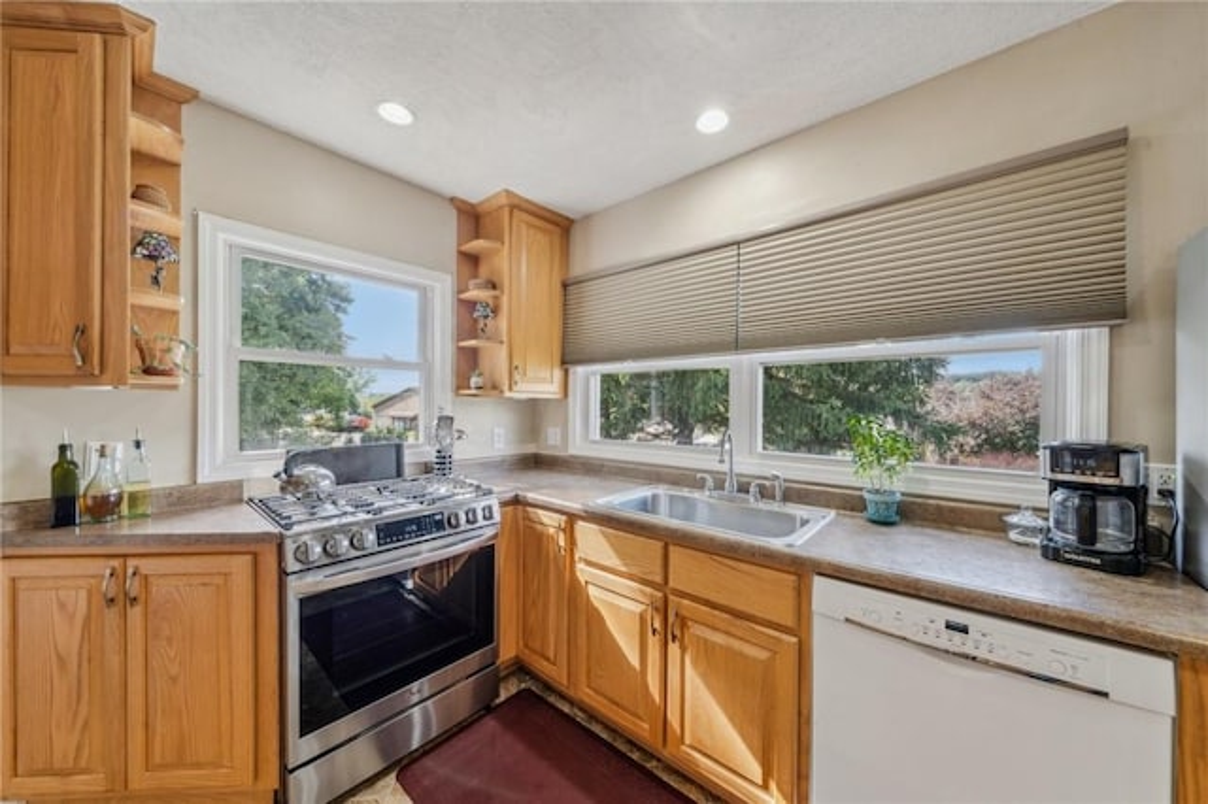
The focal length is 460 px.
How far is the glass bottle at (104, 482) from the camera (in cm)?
153.7
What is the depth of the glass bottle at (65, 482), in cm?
148.7
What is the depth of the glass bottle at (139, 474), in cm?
162.9
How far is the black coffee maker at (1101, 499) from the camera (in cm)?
120.3
